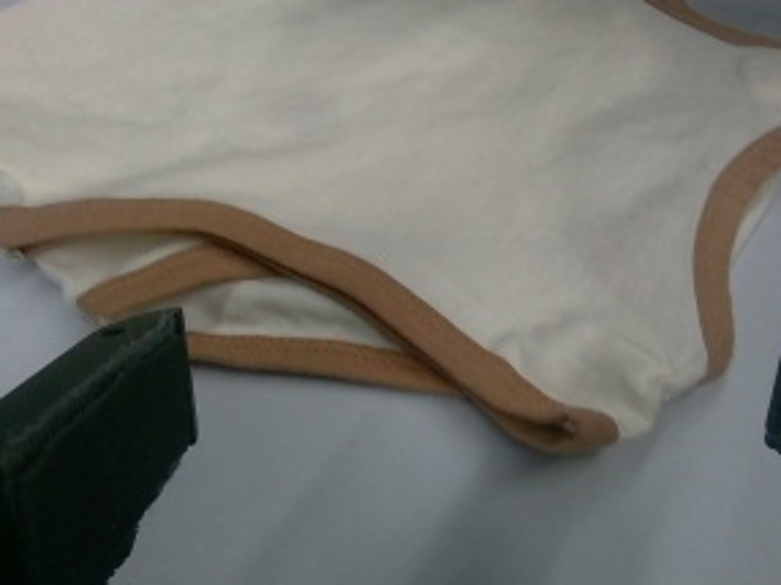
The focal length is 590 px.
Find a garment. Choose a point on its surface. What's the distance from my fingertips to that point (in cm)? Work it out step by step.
Where the fingertips would meet: at (477, 330), depth ≈ 11.4 cm
Garment: at (480, 142), depth ≈ 20.0 cm
Ahead = object depth − fingertip depth = 20.0 − 11.4 = 8.6 cm
Right of the fingertips ≈ 0.8 cm
Down from the fingertips ≈ -5.8 cm
Straight-line distance = √(ahead² + right² + down²) = √(8.6² + 0.8² + (-5.8)²) = 10.4 cm
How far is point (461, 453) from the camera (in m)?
0.141
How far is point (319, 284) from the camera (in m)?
0.150
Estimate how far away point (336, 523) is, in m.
0.128
